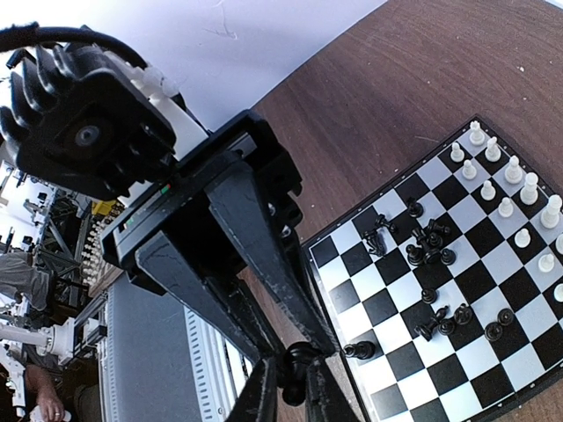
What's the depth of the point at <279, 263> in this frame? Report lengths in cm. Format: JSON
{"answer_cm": 10.5}
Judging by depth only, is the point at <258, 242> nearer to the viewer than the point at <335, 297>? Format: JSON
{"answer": true}
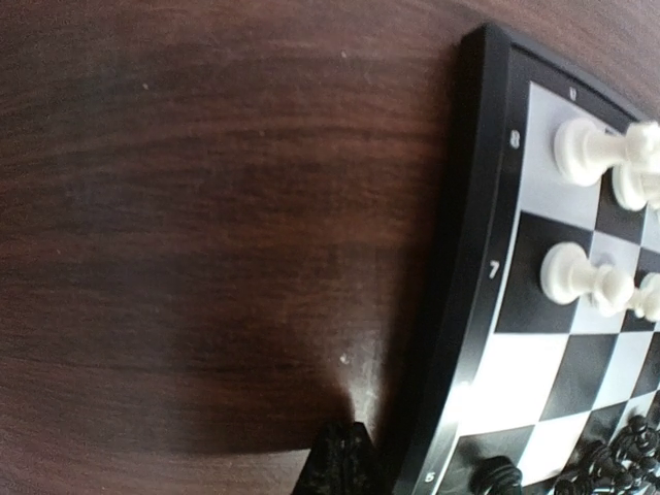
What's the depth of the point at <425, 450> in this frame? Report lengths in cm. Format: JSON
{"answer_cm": 8.5}
